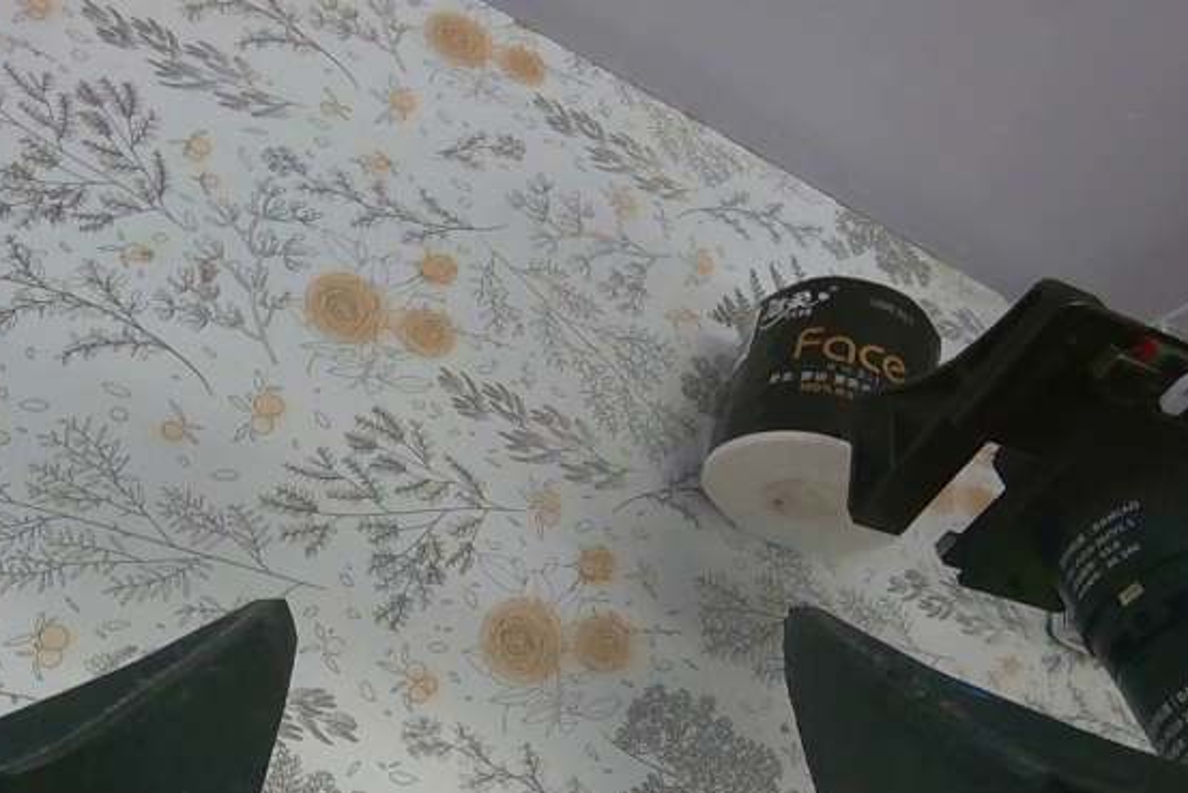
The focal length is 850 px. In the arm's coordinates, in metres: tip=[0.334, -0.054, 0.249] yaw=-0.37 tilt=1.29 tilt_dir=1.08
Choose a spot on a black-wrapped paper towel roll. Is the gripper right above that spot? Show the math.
Black-wrapped paper towel roll: at (834, 338)
Spot straight below the gripper: (325, 761)
Error right in the picture ≈ 0.199 m
Error up in the picture ≈ 0.190 m
Picture right, in the arm's axes = (cos(yaw), sin(yaw)) = (cos(-0.37), sin(-0.37)) = (0.932, -0.362)
Picture up, in the arm's axes = (-sin(yaw), cos(yaw)) = (0.362, 0.932)
Move = error right * picture right + error up * picture up = 0.199 * (0.932, -0.362) + 0.190 * (0.362, 0.932) = (0.254, 0.105) m
Target = tip + move = (0.334, -0.054) + (0.254, 0.105) = (0.588, 0.051) m
Length of the move = sqrt(0.254^2 + 0.105^2) = 0.275 m
Lined up (within 0.02 m)? 0.275 >= 0.02, so no
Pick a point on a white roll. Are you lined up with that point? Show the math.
White roll: at (778, 482)
Spot straight below the gripper: (325, 761)
Error right in the picture ≈ 0.188 m
Error up in the picture ≈ 0.130 m
Picture right, in the arm's axes = (cos(yaw), sin(yaw)) = (cos(-0.37), sin(-0.37)) = (0.932, -0.362)
Picture up, in the arm's axes = (-sin(yaw), cos(yaw)) = (0.362, 0.932)
Move = error right * picture right + error up * picture up = 0.188 * (0.932, -0.362) + 0.130 * (0.362, 0.932) = (0.222, 0.053) m
Target = tip + move = (0.334, -0.054) + (0.222, 0.053) = (0.556, -0.001) m
Length of the move = sqrt(0.222^2 + 0.053^2) = 0.228 m
Lined up (within 0.02 m)? 0.228 >= 0.02, so no
